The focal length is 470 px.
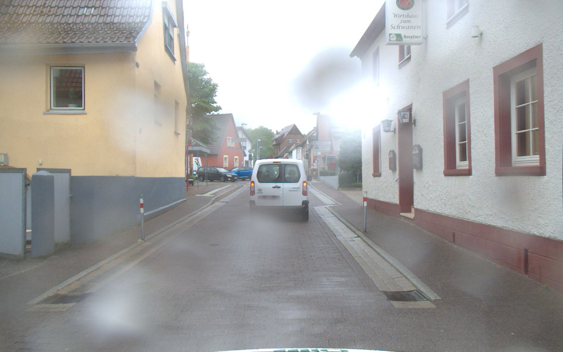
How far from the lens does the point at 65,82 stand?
590 inches

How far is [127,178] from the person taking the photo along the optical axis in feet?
38.6

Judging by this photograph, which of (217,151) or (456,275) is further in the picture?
(217,151)

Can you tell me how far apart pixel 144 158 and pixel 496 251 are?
9326mm

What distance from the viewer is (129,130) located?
12.4 meters

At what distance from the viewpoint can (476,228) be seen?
8.16 m

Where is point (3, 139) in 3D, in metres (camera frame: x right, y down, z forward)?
(-7.31, -0.83, 12.26)

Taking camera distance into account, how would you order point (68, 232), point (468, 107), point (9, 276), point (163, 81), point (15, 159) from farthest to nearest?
point (163, 81), point (15, 159), point (68, 232), point (468, 107), point (9, 276)

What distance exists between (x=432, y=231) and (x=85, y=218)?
742cm

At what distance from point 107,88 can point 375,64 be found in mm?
8881

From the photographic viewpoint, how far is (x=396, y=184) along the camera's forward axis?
13.6 m

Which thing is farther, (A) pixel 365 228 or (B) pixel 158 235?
(A) pixel 365 228

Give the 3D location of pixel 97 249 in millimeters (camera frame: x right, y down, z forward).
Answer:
(-3685, 1419, 9245)

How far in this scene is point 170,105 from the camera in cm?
1671

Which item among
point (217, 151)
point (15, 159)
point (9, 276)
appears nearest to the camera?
point (9, 276)

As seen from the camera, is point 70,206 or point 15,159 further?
point 15,159

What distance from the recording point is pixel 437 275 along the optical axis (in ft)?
22.1

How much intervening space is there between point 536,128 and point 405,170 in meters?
6.39

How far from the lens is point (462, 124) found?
9.35m

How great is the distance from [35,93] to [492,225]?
35.8 feet

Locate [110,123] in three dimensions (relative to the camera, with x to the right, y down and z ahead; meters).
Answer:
(-4.58, -1.22, 12.36)

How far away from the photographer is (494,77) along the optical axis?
24.4 ft

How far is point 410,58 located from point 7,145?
10.6 m
